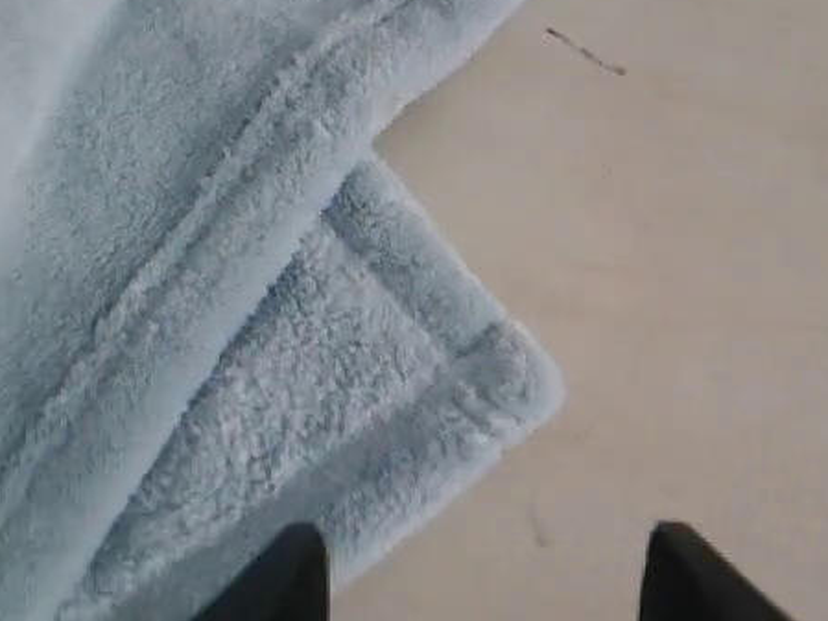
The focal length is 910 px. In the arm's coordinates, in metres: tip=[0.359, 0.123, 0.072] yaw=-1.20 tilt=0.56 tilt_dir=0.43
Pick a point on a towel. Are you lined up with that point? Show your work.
Towel: pixel (194, 330)
Going straight down, the gripper lands at: (497, 565)
Gap right in the image ≈ -0.068 m
Gap up in the image ≈ 0.050 m
Image right, in the arm's axes = (cos(yaw), sin(yaw)) = (cos(-1.20), sin(-1.20)) = (0.362, -0.932)
Image up, in the arm's axes = (-sin(yaw), cos(yaw)) = (0.932, 0.362)
Move = gap right × image right + gap up × image up = -0.068 × (0.362, -0.932) + 0.050 × (0.932, 0.362) = (0.022, 0.081) m
New position = tip + move = (0.359, 0.123) + (0.022, 0.081) = (0.381, 0.204) m
Length of the move = √(0.022² + 0.081²) = 0.084 m
Lined up (within 0.02 m)? 0.084 ≥ 0.02, so no
